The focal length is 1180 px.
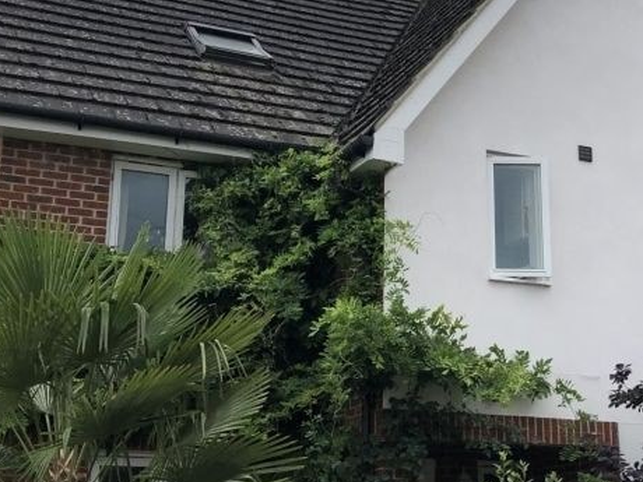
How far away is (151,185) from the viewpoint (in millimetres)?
11961

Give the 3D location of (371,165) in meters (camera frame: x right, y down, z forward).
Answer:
(0.47, -0.71, 11.10)

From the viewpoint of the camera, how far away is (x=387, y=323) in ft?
32.8

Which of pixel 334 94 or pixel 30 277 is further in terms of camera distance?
pixel 334 94

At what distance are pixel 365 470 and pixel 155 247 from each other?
9.76 feet

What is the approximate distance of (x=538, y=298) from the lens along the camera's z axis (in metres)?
11.5

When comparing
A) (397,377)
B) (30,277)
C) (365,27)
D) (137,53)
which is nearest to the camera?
(30,277)

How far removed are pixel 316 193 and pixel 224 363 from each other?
3.19 m

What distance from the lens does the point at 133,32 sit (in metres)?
13.3

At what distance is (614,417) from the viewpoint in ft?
37.6

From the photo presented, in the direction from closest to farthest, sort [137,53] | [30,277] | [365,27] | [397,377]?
[30,277] → [397,377] → [137,53] → [365,27]

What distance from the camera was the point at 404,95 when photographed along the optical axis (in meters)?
11.0

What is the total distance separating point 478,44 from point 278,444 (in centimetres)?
446

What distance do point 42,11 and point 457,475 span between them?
264 inches

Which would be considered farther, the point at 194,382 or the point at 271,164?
the point at 271,164

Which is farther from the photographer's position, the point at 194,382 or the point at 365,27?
the point at 365,27

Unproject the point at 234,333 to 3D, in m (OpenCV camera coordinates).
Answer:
(-0.64, 0.68, 8.79)

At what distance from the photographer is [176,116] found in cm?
1172

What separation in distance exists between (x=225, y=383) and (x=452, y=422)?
2.54m

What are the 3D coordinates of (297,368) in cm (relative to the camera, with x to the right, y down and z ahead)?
(-22, 116, 1080)

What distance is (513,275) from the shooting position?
1138cm

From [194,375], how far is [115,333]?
61cm

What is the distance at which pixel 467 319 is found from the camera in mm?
11182
